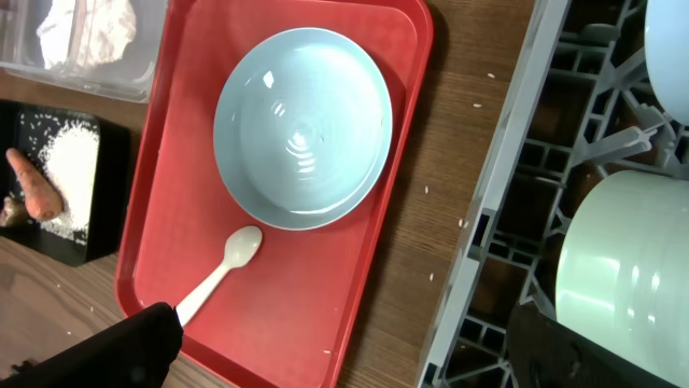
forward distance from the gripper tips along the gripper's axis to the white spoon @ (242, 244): 23.2 centimeters.
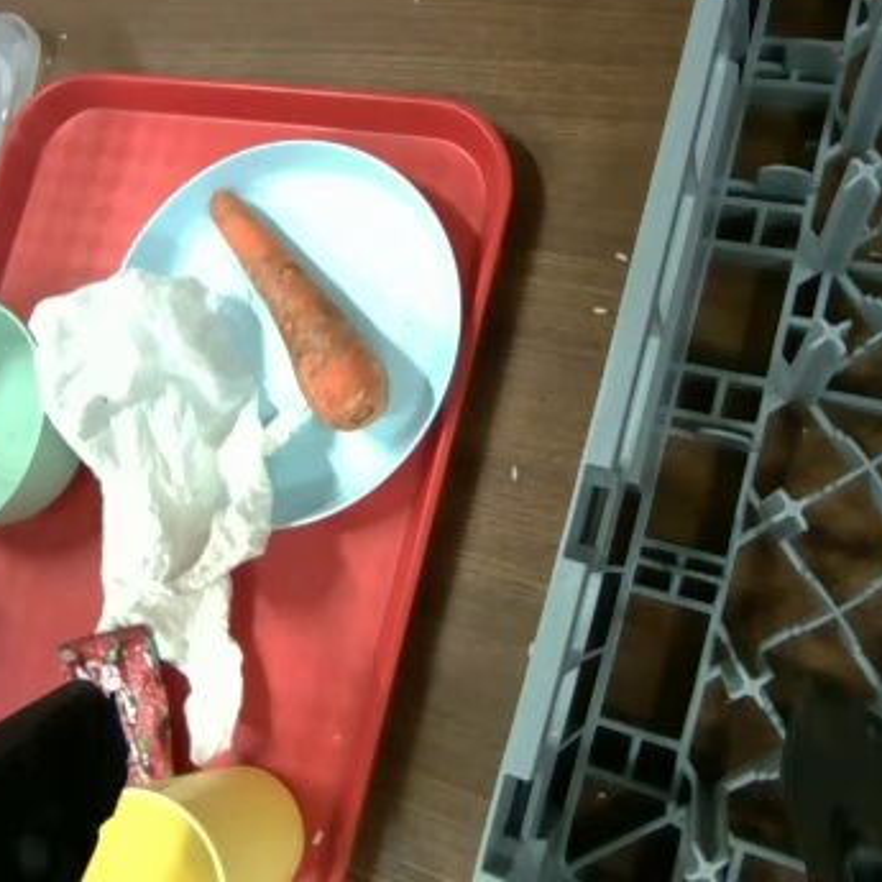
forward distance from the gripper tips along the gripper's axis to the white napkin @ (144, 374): 26.1 centimeters.
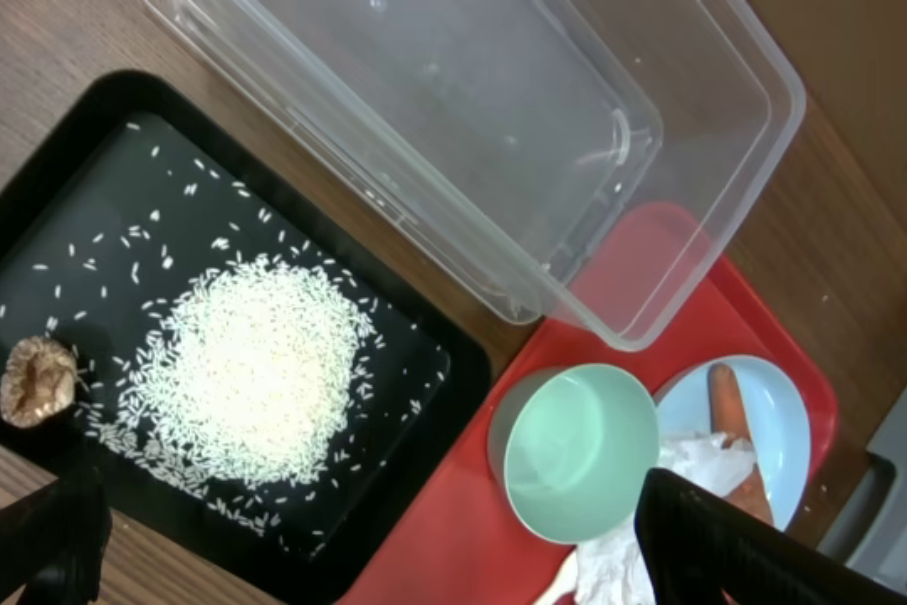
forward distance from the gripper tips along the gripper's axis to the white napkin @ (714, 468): 21.6 centimeters.
